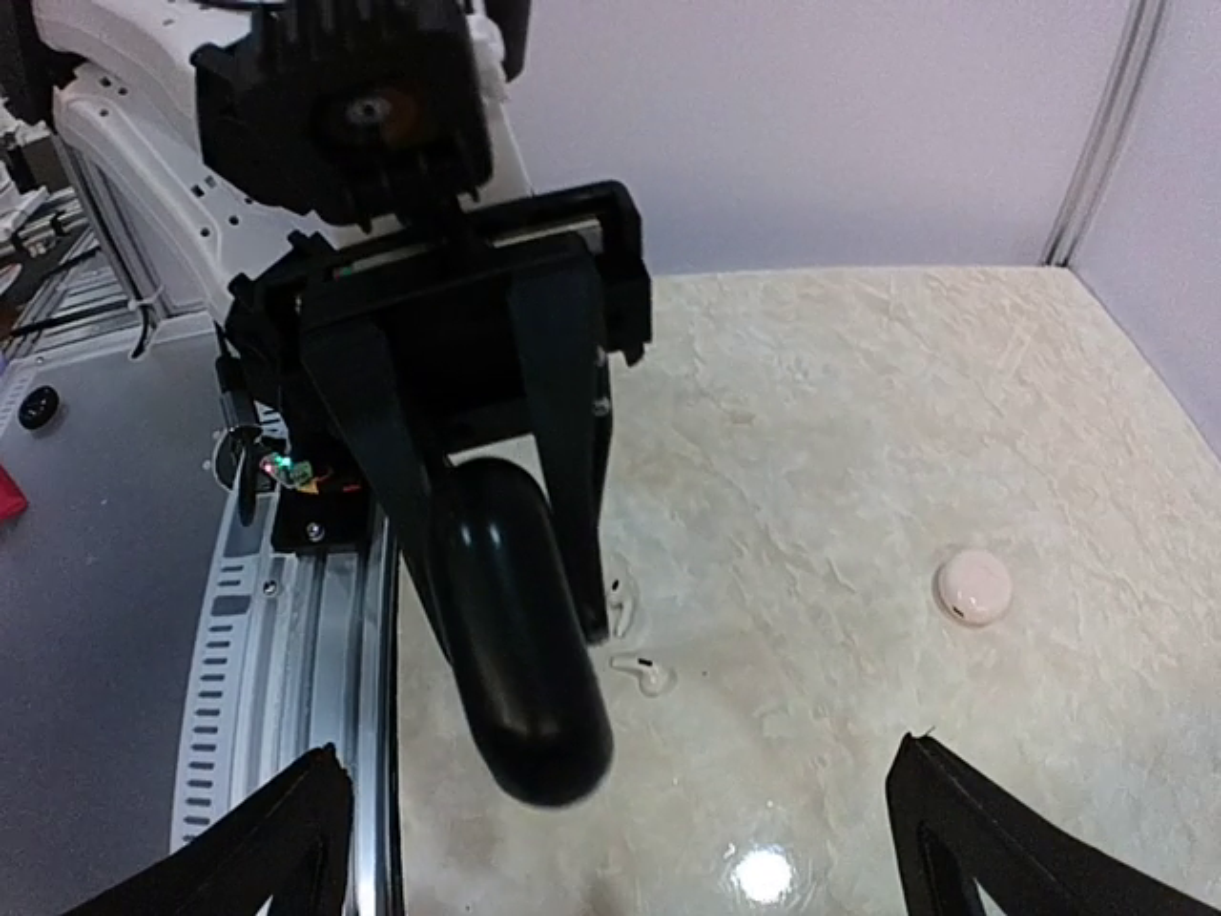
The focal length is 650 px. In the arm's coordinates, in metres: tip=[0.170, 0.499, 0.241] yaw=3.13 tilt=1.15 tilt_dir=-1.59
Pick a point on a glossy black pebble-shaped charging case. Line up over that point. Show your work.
Glossy black pebble-shaped charging case: at (516, 647)
Where the gripper would land: (621, 882)
Gap right in the picture ≈ -0.016 m
Gap up in the picture ≈ 0.022 m
Picture right, in the arm's axes = (cos(yaw), sin(yaw)) = (cos(3.13), sin(3.13)) = (-1.000, 0.012)
Picture up, in the arm's axes = (-sin(yaw), cos(yaw)) = (-0.012, -1.000)
Move = gap right · picture right + gap up · picture up = -0.016 · (-1.000, 0.012) + 0.022 · (-0.012, -1.000) = (0.016, -0.022) m
Goal = tip + move = (0.170, 0.499) + (0.016, -0.022) = (0.186, 0.477) m
Distance to move = √(0.016² + (-0.022)²) = 0.027 m
Lined up before the move (within 0.02 m)? 0.027 ≥ 0.02, so no
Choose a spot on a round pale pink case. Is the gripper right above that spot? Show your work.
Round pale pink case: at (973, 586)
Where the gripper would land: (621, 882)
Gap right in the picture ≈ 0.216 m
Gap up in the picture ≈ 0.144 m
Picture right, in the arm's axes = (cos(yaw), sin(yaw)) = (cos(3.13), sin(3.13)) = (-1.000, 0.012)
Picture up, in the arm's axes = (-sin(yaw), cos(yaw)) = (-0.012, -1.000)
Move = gap right · picture right + gap up · picture up = 0.216 · (-1.000, 0.012) + 0.144 · (-0.012, -1.000) = (-0.218, -0.141) m
Goal = tip + move = (0.170, 0.499) + (-0.218, -0.141) = (-0.048, 0.358) m
Distance to move = √((-0.218)² + (-0.141)²) = 0.260 m
Lined up (within 0.02 m)? 0.260 ≥ 0.02, so no
